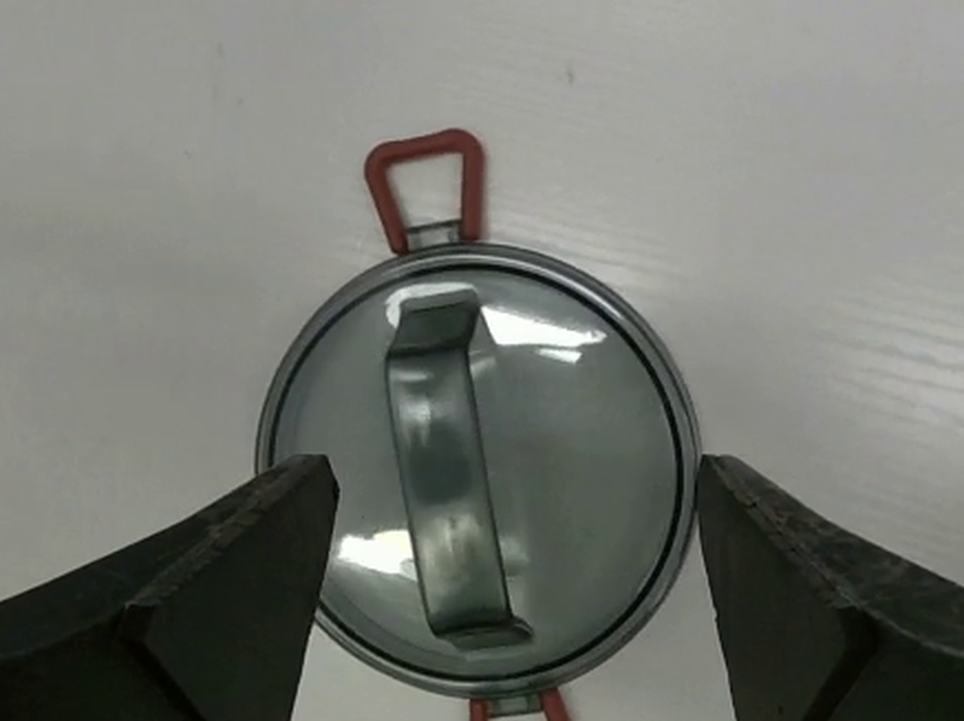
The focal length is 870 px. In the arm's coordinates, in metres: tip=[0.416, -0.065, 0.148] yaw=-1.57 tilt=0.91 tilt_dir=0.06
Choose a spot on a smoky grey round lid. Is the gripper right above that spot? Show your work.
Smoky grey round lid: at (499, 415)
Where the gripper would land: (560, 437)
Offset right in the picture ≈ -0.019 m
Offset up in the picture ≈ 0.007 m
Picture right, in the arm's axes = (cos(yaw), sin(yaw)) = (cos(-1.57), sin(-1.57)) = (0.001, -1.000)
Picture up, in the arm's axes = (-sin(yaw), cos(yaw)) = (1.000, 0.001)
Move = offset right * picture right + offset up * picture up = -0.019 * (0.001, -1.000) + 0.007 * (1.000, 0.001) = (0.007, 0.019) m
Goal = tip + move = (0.416, -0.065) + (0.007, 0.019) = (0.423, -0.046) m
Distance to move = sqrt(0.007^2 + 0.019^2) = 0.02025 m
Lined up (within 0.02 m)? 0.02025 >= 0.02, so no
